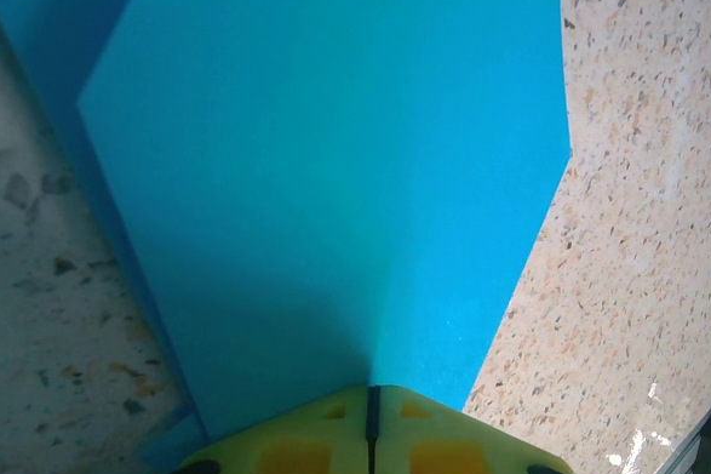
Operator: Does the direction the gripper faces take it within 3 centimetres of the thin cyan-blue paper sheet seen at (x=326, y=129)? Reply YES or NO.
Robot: NO
